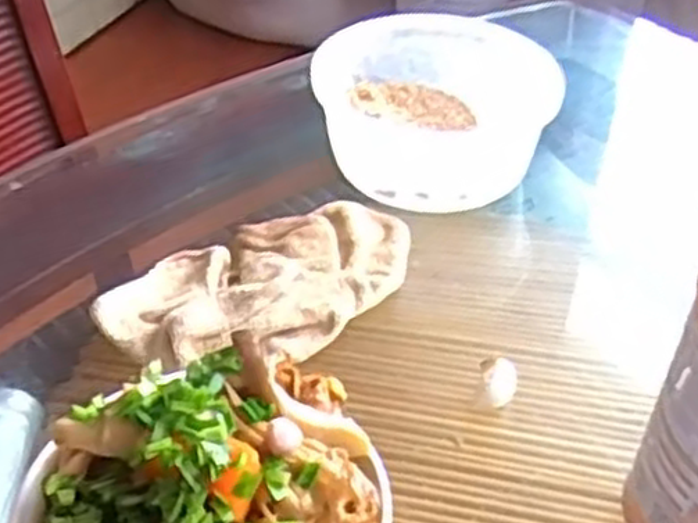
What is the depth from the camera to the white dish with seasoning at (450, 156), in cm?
63.7
